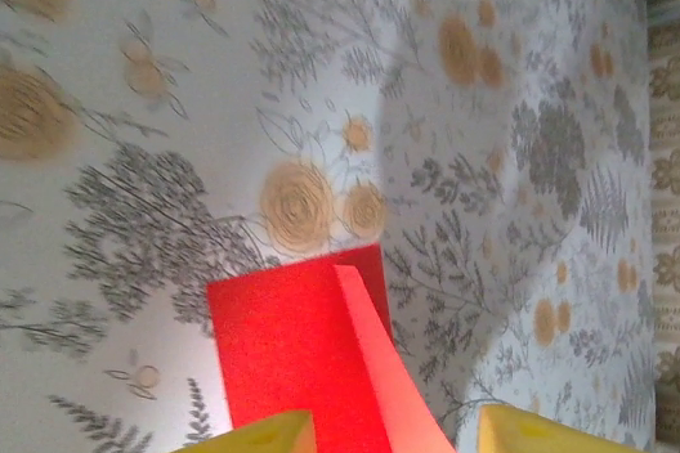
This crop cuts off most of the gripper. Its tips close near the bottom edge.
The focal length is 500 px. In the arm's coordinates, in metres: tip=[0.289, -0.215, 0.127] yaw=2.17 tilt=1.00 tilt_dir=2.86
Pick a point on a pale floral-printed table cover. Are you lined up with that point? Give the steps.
Pale floral-printed table cover: pixel (201, 110)
Where the gripper would land, going straight down: (135, 379)
Offset right in the picture ~ 0.018 m
Offset up in the picture ~ 0.098 m
Picture right, in the arm's axes = (cos(yaw), sin(yaw)) = (cos(2.17), sin(2.17)) = (-0.564, 0.826)
Picture up, in the arm's axes = (-sin(yaw), cos(yaw)) = (-0.826, -0.564)
Move = offset right * picture right + offset up * picture up = 0.018 * (-0.564, 0.826) + 0.098 * (-0.826, -0.564) = (-0.091, -0.040) m
Target = tip + move = (0.289, -0.215) + (-0.091, -0.040) = (0.198, -0.255) m
Distance to move = sqrt((-0.091)**2 + (-0.040)**2) = 0.099 m
Lined up (within 0.02 m)? 0.099 >= 0.02, so no
